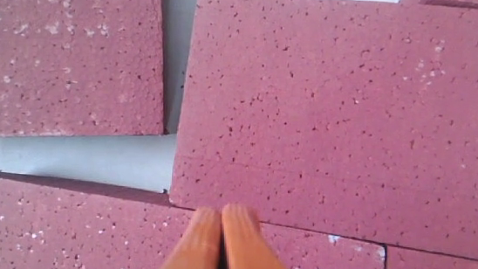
fingertip-to-brick at (345, 118) distance (mm)	119
